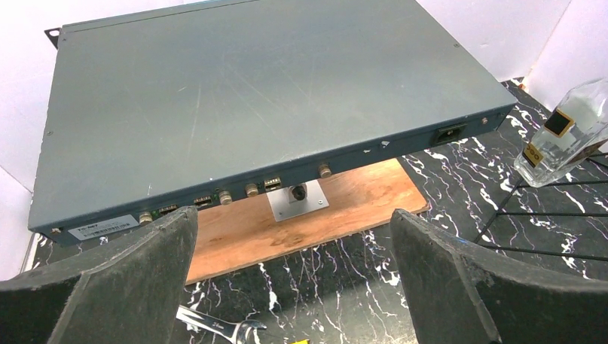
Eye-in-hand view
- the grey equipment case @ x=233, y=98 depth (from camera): 32cm
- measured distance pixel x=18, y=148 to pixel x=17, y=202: 11cm
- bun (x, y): no bun in view
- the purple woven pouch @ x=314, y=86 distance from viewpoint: no purple woven pouch in this image
